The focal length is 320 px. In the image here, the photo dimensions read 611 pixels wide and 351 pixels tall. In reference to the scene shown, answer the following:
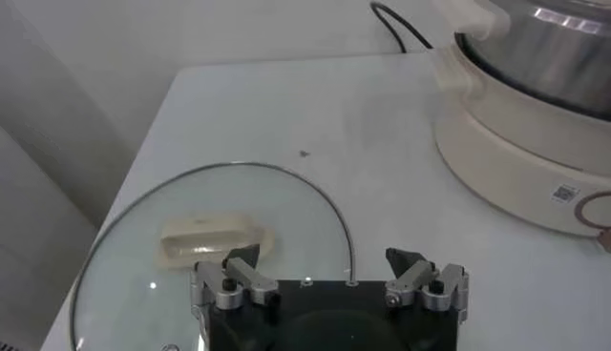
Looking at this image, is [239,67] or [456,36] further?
[239,67]

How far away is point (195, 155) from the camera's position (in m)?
0.45

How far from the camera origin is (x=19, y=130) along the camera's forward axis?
723 millimetres

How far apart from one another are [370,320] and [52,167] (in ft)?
3.18

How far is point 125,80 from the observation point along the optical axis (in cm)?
65.2

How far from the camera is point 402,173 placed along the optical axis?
417 millimetres

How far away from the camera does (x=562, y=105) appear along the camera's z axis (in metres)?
0.26

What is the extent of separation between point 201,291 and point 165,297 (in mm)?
184

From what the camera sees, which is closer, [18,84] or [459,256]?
[459,256]

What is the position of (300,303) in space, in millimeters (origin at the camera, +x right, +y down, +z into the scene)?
(-3, 57, 141)

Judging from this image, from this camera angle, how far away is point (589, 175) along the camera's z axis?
0.928 ft

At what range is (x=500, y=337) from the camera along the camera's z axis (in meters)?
0.28

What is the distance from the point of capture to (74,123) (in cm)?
71.8

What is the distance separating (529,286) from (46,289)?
821 mm

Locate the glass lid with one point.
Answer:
[124, 258]

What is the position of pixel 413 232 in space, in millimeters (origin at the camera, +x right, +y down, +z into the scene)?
(120, 62, 354)

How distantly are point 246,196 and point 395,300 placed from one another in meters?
0.27

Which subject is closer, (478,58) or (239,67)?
(478,58)
